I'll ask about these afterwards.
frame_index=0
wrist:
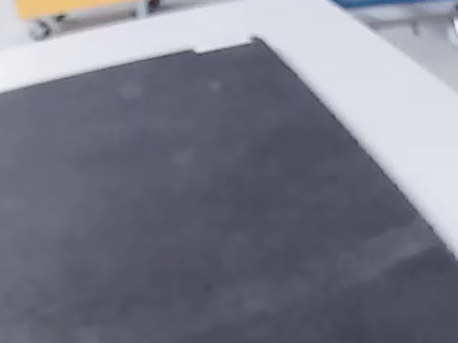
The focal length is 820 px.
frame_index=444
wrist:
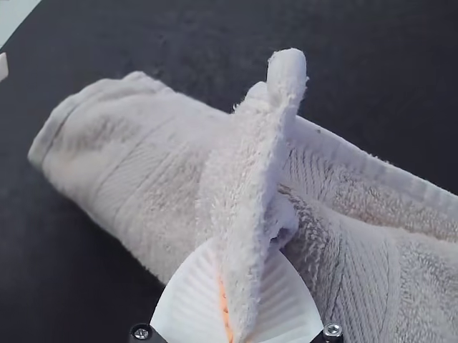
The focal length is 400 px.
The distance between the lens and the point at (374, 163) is 181 mm.
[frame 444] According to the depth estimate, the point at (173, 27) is 284 mm from the camera.
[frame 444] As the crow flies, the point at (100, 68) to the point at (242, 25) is 121 mm.
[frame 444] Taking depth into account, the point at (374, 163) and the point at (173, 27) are 190 mm apart.
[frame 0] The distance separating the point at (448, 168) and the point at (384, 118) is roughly 111 mm.
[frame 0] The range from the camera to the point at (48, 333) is 455 mm.
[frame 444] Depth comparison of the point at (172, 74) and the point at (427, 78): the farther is the point at (172, 74).
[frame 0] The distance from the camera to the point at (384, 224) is 516 mm.
